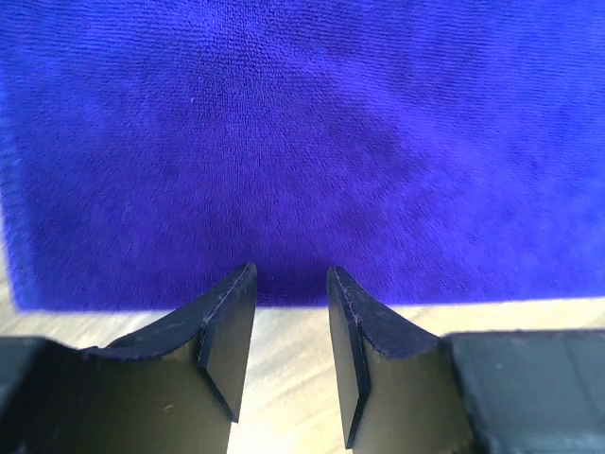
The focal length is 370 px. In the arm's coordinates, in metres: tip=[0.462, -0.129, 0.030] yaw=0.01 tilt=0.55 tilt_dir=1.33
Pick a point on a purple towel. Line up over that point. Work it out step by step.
Purple towel: pixel (410, 144)
Spot straight below the gripper: (288, 263)
Error right in the image ≈ 0.049 m
Error up in the image ≈ 0.049 m
Image right, in the arm's axes = (cos(yaw), sin(yaw)) = (cos(0.01), sin(0.01)) = (1.000, 0.010)
Image up, in the arm's axes = (-sin(yaw), cos(yaw)) = (-0.010, 1.000)
Move = error right · image right + error up · image up = 0.049 · (1.000, 0.010) + 0.049 · (-0.010, 1.000) = (0.049, 0.049) m
Goal = tip + move = (0.462, -0.129) + (0.049, 0.049) = (0.511, -0.080) m
Distance to move = √(0.049² + 0.049²) = 0.069 m
Lined up to begin with (within 0.02 m)? 0.069 ≥ 0.02, so no
